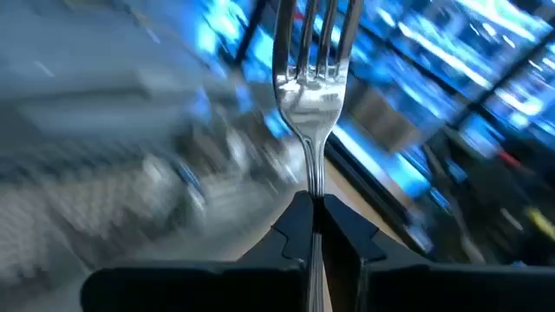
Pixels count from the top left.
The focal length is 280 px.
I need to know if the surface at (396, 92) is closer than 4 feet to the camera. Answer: no
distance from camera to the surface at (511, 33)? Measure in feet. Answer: 8.0
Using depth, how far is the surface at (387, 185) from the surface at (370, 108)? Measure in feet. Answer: 8.6
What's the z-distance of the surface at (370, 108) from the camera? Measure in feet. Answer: 10.1
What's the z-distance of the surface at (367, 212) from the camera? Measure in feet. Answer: 1.8
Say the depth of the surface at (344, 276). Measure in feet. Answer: 0.2
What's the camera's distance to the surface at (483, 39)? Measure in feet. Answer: 8.3
